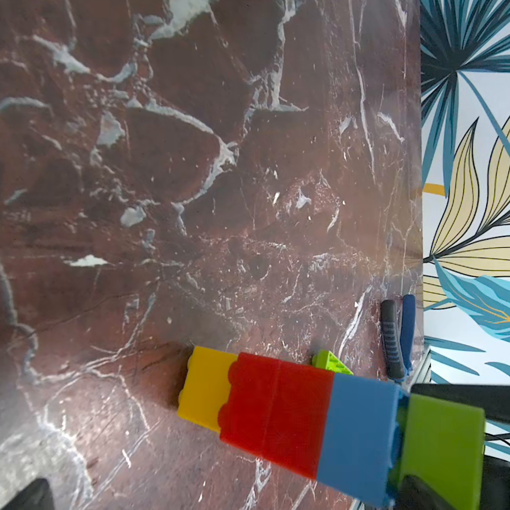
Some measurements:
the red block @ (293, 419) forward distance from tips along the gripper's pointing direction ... 0.025 m
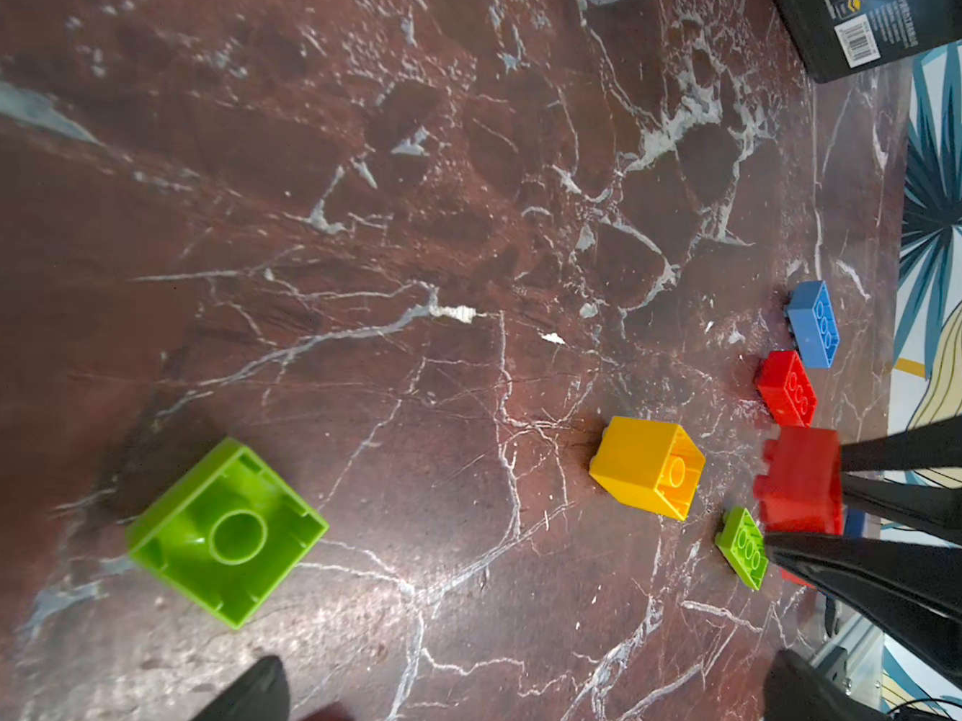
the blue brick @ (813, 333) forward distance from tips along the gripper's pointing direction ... 0.310 m
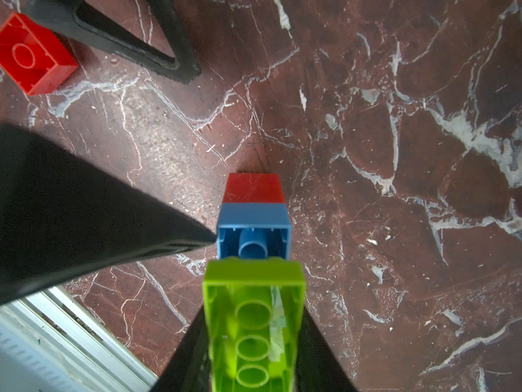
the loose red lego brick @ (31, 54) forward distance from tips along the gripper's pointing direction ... 0.099 m
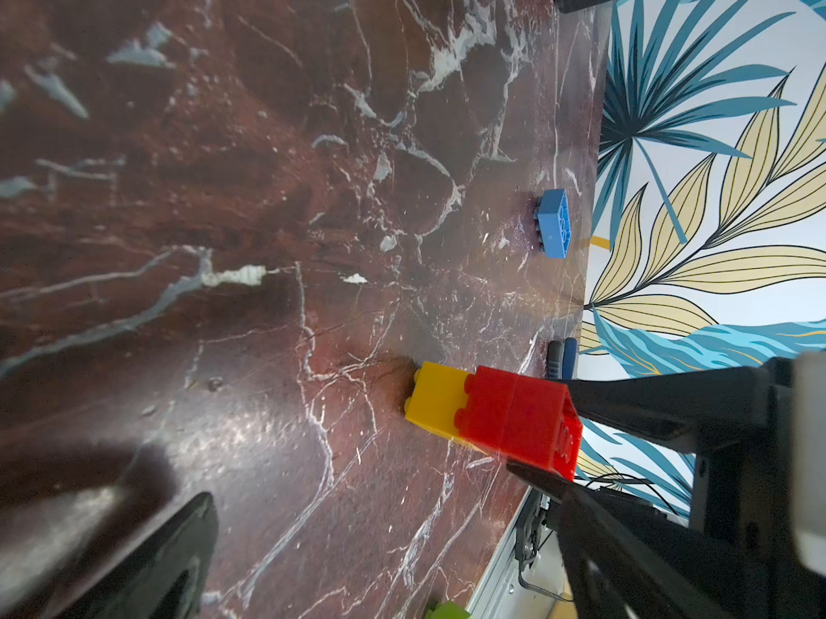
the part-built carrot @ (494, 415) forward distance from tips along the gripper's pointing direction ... 0.051 m
